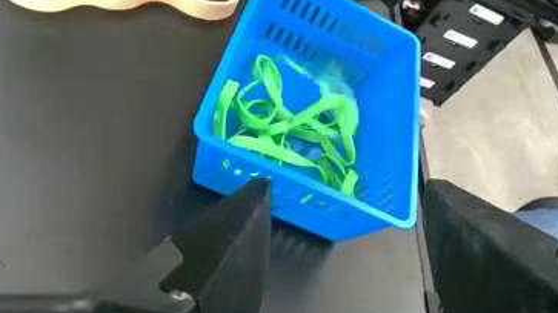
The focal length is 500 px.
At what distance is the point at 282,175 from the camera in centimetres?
22.1

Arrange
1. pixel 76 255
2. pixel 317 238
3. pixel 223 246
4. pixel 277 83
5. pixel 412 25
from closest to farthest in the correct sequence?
pixel 223 246 < pixel 76 255 < pixel 317 238 < pixel 277 83 < pixel 412 25

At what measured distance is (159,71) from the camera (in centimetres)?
29.5

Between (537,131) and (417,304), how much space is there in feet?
6.229

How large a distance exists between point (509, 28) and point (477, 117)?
130.3cm

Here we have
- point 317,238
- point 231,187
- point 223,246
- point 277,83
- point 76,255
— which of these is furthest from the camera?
point 277,83

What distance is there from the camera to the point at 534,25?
57.1 centimetres

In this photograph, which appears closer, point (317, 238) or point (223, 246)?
point (223, 246)

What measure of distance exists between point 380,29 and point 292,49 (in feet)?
0.200

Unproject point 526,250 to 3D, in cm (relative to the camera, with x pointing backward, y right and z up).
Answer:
(-7.3, 3.7, -1.4)

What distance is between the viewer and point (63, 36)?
28.0 centimetres

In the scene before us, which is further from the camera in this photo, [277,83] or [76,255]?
[277,83]

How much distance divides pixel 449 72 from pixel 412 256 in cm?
40.4

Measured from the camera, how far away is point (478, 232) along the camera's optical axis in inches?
3.12

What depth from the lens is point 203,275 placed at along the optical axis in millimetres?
67

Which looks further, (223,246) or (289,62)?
(289,62)

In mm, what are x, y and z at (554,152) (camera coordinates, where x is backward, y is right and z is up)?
(-1895, 1075, 14)

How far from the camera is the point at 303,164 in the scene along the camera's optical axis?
0.278 metres

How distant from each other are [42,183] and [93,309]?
0.219m

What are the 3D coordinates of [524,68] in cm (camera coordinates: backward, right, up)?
(-214.7, 109.8, 39.4)

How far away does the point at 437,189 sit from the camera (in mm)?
100

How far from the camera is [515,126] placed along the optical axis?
187.7cm

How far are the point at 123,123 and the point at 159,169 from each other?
32 mm
